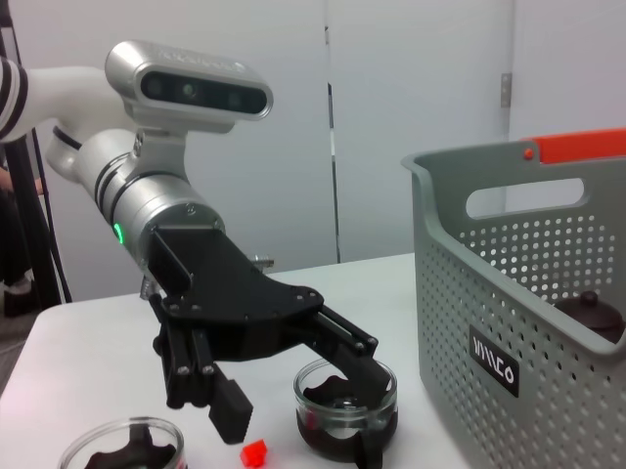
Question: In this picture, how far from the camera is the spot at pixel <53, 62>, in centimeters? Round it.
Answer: 74

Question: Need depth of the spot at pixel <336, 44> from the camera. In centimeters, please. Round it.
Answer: 77

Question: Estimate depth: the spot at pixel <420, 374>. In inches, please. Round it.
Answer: 19

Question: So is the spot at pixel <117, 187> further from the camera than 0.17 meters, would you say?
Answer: Yes.

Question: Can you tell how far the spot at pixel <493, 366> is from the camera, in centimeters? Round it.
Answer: 34

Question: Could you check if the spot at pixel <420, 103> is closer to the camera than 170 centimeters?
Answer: Yes.

